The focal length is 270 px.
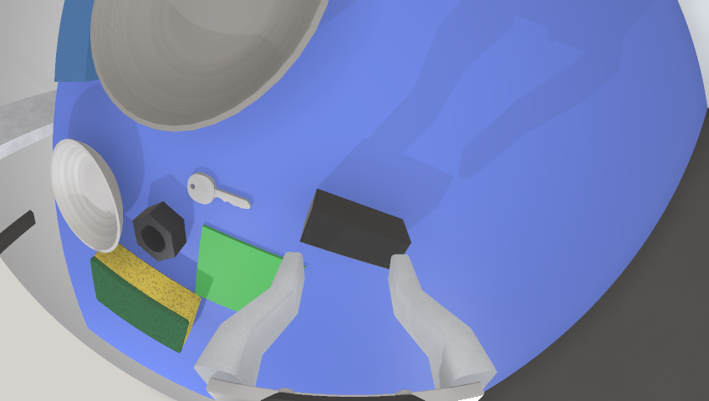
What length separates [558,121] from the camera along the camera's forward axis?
0.15 meters

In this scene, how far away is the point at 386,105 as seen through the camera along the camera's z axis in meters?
0.14

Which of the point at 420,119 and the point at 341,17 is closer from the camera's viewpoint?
the point at 341,17

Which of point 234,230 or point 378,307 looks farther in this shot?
point 378,307

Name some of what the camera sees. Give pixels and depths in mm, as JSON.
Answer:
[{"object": "bowl", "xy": [87, 195], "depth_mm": 155}, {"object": "sponge", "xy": [145, 296], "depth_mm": 166}, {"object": "key", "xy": [211, 191], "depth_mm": 160}, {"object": "nut", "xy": [165, 226], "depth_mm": 154}, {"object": "tile", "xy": [232, 270], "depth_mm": 191}, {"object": "block", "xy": [354, 230], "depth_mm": 145}]

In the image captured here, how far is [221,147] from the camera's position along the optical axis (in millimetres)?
151

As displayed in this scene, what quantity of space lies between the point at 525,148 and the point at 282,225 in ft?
0.58

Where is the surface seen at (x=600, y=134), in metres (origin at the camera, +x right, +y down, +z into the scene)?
(0.205, -0.055, 0.149)

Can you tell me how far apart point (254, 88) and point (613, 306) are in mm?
472

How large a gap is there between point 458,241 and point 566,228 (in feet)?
0.38

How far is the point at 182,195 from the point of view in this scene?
0.538 feet

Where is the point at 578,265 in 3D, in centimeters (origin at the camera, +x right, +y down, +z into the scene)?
(24.5, 7.1, 21.2)

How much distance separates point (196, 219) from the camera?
0.567ft

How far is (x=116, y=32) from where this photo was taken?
0.09 metres

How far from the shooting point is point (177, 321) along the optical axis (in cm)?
17.5

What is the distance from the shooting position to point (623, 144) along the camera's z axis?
0.498 feet

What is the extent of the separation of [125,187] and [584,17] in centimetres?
37.8

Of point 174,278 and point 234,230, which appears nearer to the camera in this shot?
point 234,230
